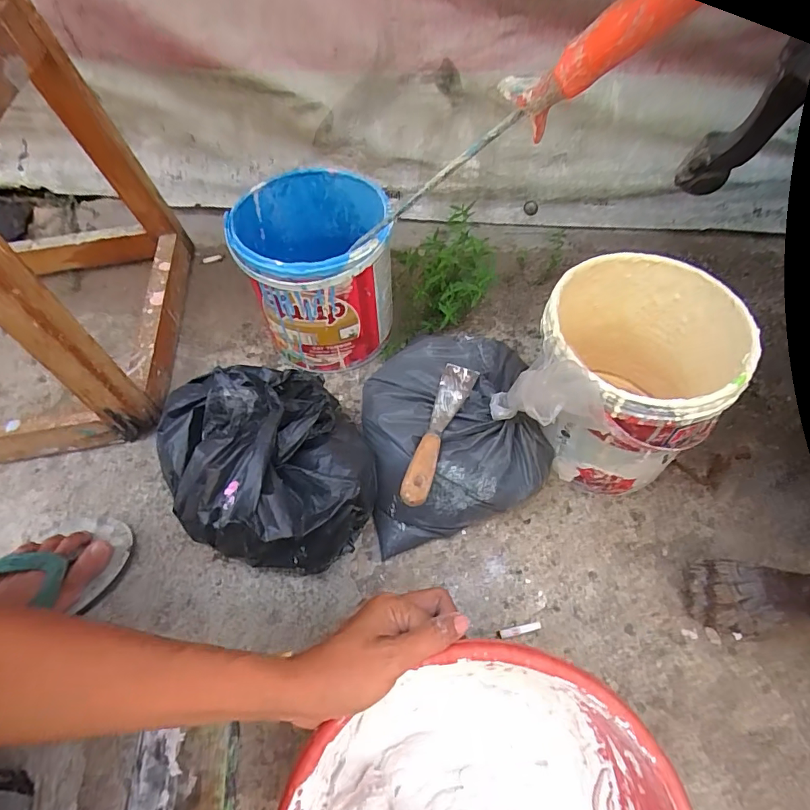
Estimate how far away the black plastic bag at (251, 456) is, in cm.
49.4
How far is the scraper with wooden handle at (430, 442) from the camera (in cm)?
49.0
